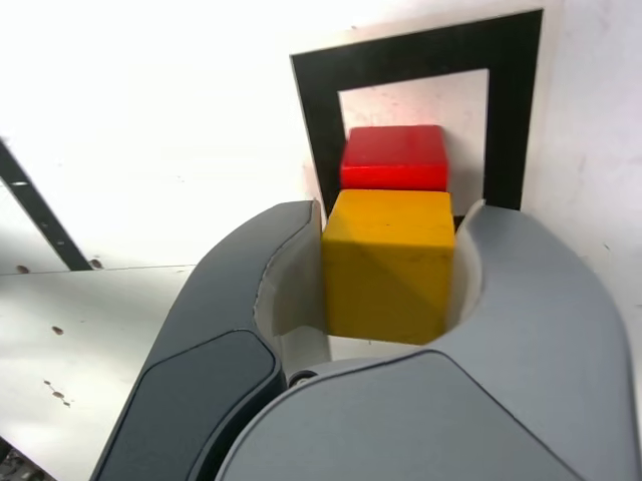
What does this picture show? It shows a close view of a grey gripper around a yellow-orange block, with a red block and a black square outline on a white surface beyond it.
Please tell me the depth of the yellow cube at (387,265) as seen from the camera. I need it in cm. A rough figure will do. 12 cm
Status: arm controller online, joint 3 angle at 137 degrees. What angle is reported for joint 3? Joint 3 is reported at 137 degrees.
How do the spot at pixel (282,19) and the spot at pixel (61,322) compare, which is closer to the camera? the spot at pixel (282,19)
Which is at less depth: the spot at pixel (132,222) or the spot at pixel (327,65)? the spot at pixel (327,65)
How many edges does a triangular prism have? A triangular prism has nine edges.
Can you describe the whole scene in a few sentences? A grey gripper with two jaws reaches over a white, slightly scuffed surface. A yellow-orange block sits between the jaws, with a red block just beyond it. A black square outline is marked on the surface around the red block, and another dark strip is visible at the left.
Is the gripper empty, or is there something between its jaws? Something is between its jaws
